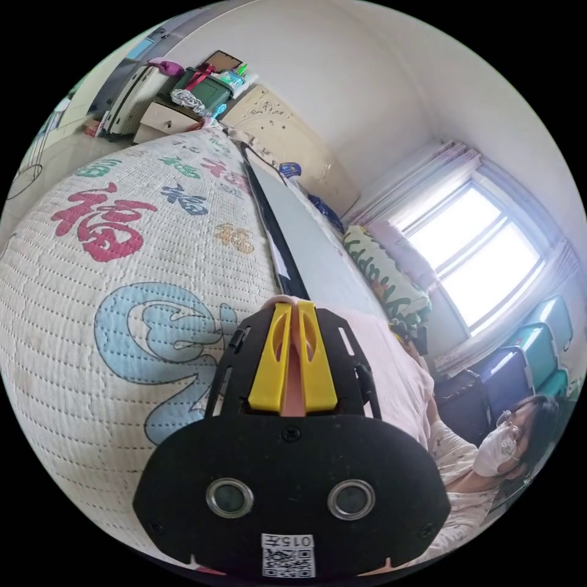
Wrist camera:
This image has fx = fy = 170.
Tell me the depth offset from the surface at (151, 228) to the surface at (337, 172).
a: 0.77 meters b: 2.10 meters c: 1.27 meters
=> b
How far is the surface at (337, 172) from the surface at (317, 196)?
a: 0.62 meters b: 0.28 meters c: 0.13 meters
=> a
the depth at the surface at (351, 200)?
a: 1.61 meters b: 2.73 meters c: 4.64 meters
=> b
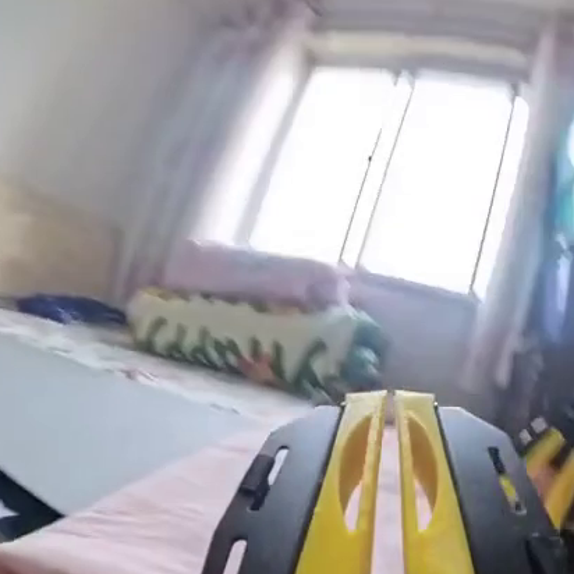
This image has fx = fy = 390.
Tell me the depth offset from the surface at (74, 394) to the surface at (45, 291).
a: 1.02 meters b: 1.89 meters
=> b
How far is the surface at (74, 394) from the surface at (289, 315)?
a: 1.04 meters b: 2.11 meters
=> a
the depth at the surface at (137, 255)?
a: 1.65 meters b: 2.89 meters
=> b
